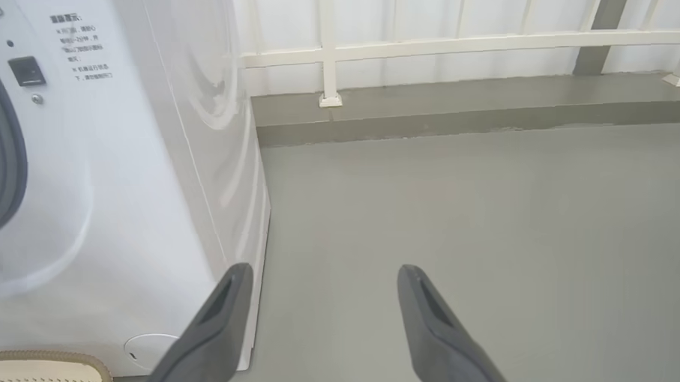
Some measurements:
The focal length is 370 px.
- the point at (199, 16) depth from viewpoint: 460 mm
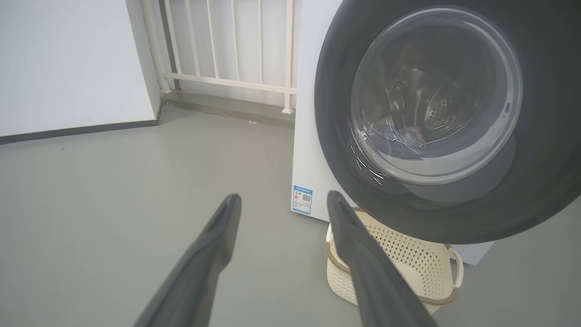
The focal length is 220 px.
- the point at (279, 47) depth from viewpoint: 1386 mm
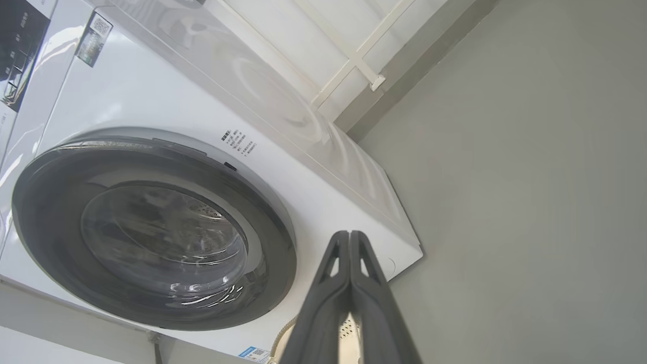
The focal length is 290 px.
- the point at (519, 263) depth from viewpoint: 479 mm
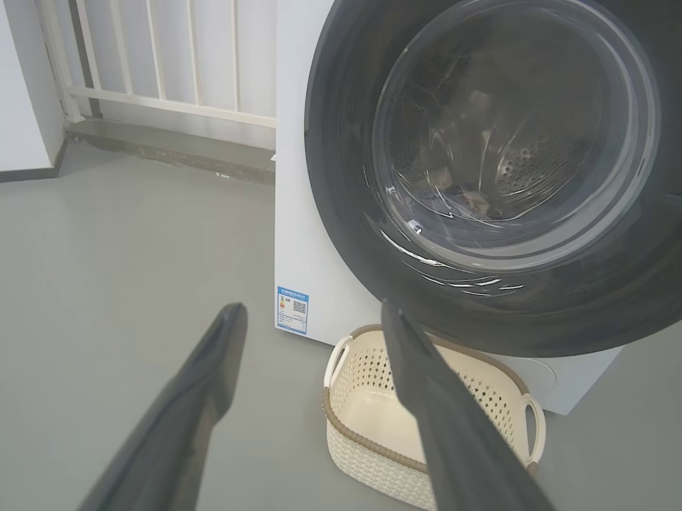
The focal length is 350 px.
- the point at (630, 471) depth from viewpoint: 578 mm
